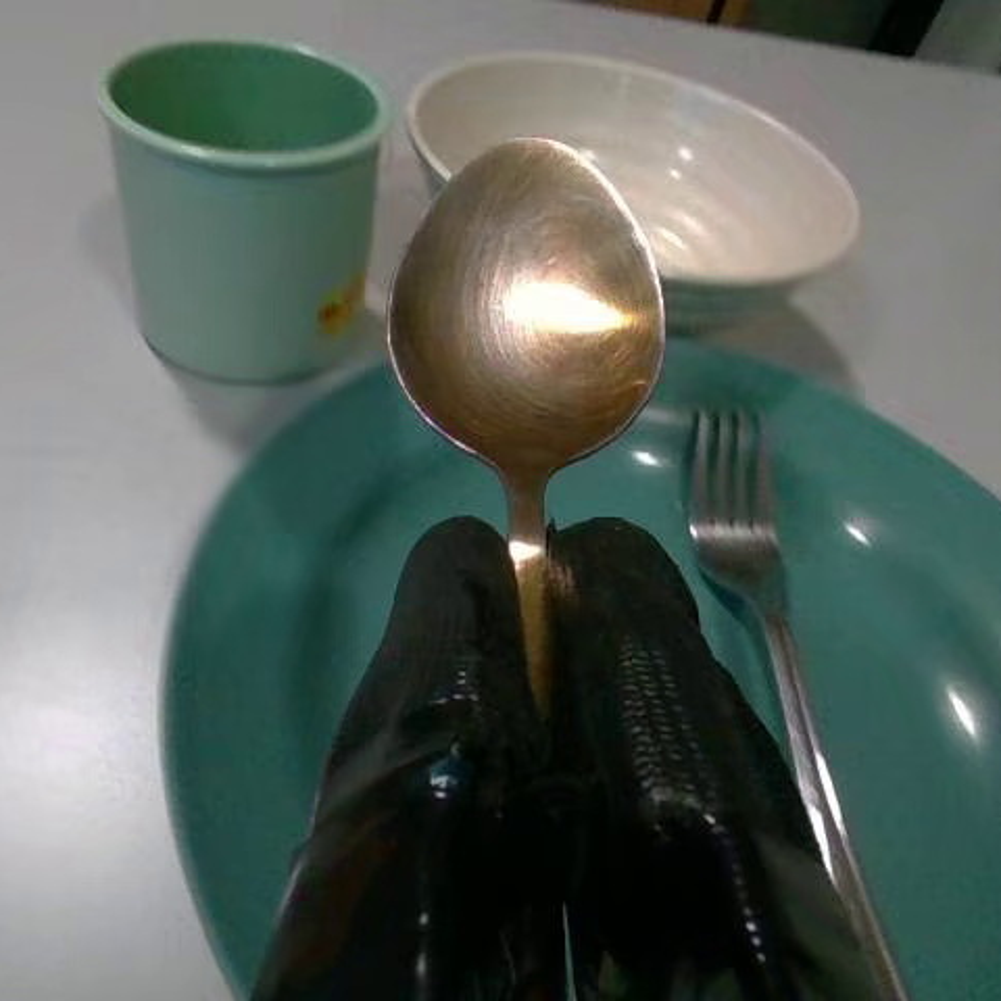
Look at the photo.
1. The green cup: how long? Round it.
Approx. 10 cm.
2. Confirm or deny: the green cup is wider than 4 cm.
Yes.
3. Which is the far one, the green cup or the spoon?
The green cup.
